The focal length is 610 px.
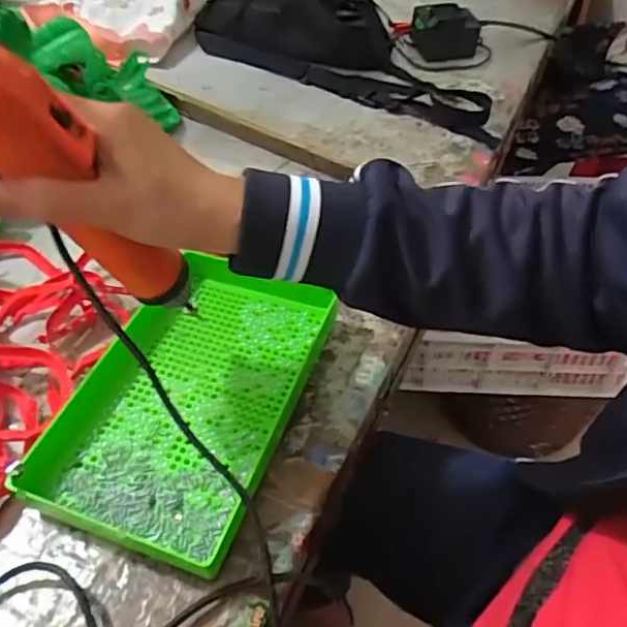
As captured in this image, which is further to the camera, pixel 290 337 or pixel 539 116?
pixel 539 116

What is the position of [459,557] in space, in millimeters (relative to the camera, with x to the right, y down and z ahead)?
(121, 203, 502)

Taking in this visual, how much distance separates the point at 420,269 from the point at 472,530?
0.272m

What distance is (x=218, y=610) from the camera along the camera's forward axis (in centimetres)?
38.1

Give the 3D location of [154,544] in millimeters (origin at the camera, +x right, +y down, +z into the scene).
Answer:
(-103, 150, 396)

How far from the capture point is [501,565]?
1.606 feet

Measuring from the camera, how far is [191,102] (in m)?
0.734

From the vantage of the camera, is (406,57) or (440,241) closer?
(440,241)

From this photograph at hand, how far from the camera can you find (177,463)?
0.434 meters

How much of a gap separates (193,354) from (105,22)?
585mm

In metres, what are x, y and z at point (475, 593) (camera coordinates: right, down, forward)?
(0.133, 0.230, 0.493)

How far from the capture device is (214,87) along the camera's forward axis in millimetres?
826

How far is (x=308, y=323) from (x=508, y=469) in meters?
0.224

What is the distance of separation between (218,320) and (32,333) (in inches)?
6.39

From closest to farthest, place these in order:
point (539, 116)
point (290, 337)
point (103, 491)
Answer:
point (103, 491) → point (290, 337) → point (539, 116)

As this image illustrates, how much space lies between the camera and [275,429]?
0.453 meters

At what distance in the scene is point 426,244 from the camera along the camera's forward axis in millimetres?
340

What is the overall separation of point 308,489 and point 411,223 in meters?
0.210

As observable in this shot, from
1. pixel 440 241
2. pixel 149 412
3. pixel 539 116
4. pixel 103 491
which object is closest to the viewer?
pixel 440 241

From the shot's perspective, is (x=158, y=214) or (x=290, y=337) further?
(x=290, y=337)

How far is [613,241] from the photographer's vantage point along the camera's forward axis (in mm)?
322

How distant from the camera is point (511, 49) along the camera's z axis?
0.886 m

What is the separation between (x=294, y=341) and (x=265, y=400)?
62mm
